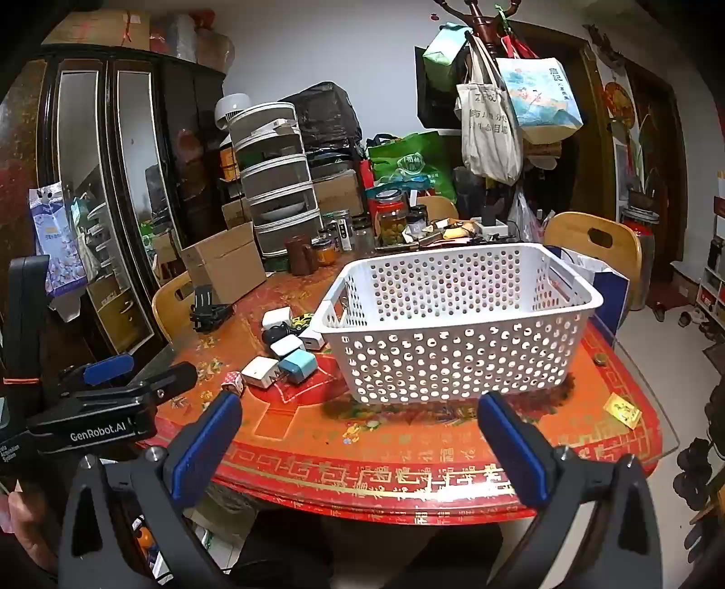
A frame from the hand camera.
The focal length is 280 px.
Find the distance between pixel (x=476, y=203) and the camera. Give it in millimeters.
I'd say 1260mm.
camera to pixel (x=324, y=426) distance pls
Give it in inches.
Around 13in.
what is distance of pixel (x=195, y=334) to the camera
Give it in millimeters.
It's roughly 639mm from the lens.
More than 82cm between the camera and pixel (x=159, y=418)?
No.
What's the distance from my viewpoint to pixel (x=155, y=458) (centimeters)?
Looks like 6cm.
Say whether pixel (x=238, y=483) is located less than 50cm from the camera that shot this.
Yes.
